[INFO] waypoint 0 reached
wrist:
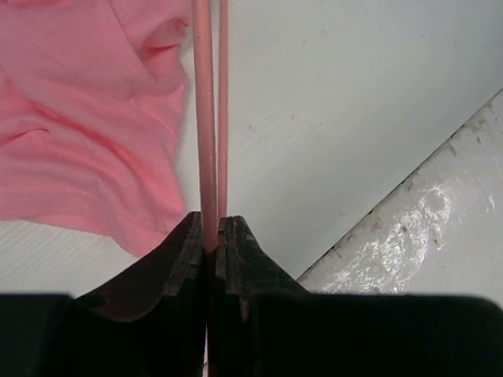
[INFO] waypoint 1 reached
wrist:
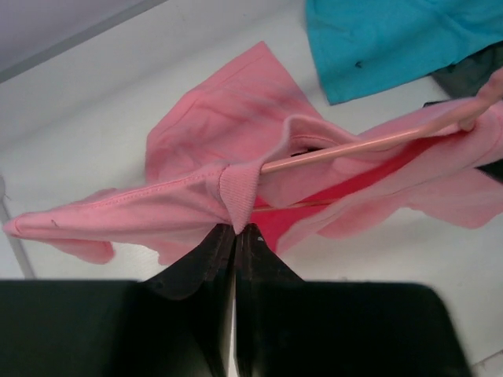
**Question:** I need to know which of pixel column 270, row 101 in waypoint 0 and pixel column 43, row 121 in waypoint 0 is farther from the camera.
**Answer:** pixel column 270, row 101 in waypoint 0

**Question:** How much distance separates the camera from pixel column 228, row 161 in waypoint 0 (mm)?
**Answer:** 319

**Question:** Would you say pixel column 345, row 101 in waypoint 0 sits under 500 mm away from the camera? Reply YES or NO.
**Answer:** YES

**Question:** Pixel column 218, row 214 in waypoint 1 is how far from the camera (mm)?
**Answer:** 132

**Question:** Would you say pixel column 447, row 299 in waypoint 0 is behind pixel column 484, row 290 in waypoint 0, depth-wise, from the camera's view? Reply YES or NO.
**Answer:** NO

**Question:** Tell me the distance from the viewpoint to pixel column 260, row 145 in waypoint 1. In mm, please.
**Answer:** 459

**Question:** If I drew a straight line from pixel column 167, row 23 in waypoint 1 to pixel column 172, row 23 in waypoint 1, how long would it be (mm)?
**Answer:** 9

